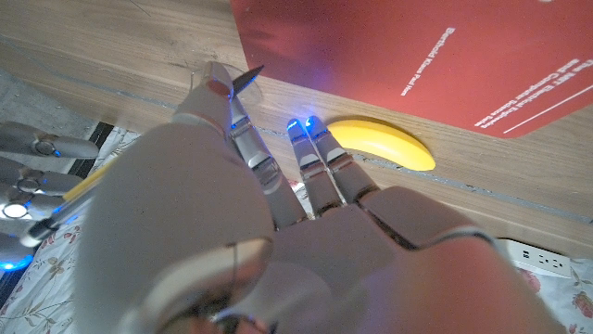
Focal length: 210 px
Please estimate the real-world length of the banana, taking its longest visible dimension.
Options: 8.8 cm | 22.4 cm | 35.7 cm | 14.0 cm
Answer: 14.0 cm
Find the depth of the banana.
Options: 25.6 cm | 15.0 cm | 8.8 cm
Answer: 25.6 cm
